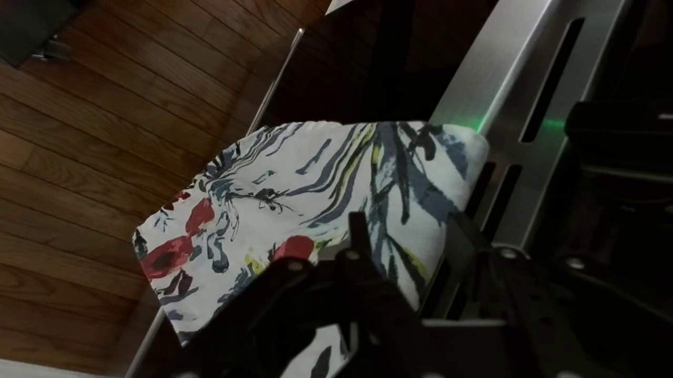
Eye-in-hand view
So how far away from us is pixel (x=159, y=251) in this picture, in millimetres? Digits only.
372

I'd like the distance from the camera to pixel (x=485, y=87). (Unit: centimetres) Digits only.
20.3

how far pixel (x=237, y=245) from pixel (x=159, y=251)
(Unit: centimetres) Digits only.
12.8

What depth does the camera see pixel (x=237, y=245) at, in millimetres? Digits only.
289

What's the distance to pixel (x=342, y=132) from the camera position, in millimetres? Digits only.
263

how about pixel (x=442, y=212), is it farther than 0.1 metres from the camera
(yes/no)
yes

